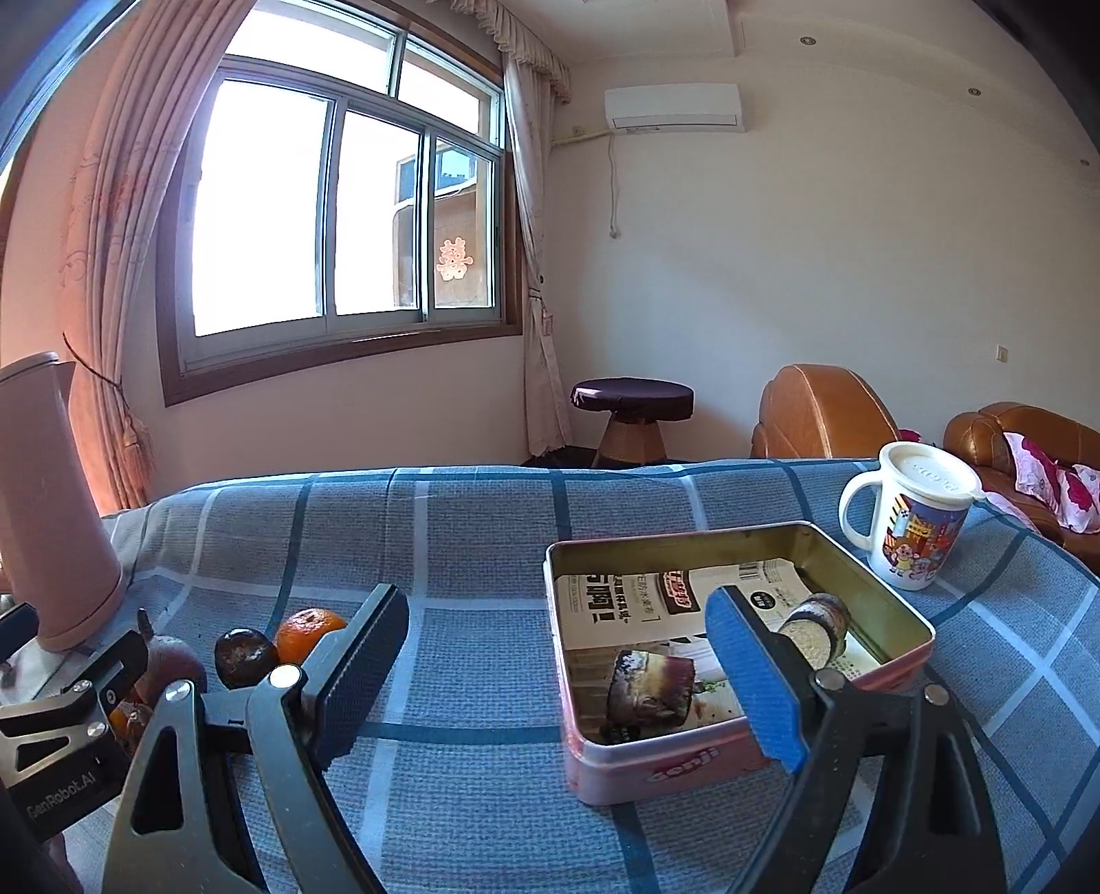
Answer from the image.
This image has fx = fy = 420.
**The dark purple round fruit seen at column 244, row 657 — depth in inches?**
6.7 inches

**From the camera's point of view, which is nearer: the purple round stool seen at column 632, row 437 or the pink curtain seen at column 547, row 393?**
the purple round stool

